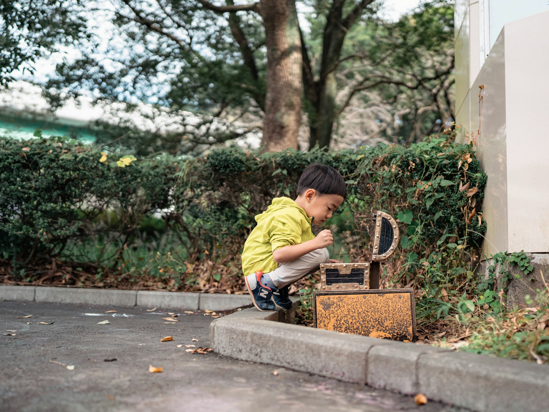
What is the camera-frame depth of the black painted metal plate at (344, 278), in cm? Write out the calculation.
Opposite edges: (326, 277), (363, 276)
Physical size across the line of sight ≈ 24.9 cm
Size in pixels = √((363 − 326)² + (277 − 276)²) = 37 px
Focal length ≈ 500 px
Depth = focal length × physical size ÷ size in pixels = 500 × 24.9 ÷ 37 = 336.5 cm
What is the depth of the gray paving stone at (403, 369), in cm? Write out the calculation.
Opposite edges: (369, 350), (444, 350)
Physical size across the line of sight ≈ 35.5 cm
Size in pixels = 444 − 369 = 75 px
Depth = focal length × physical size ÷ size in pixels = 500 × 35.5 ÷ 75 = 236.7 cm
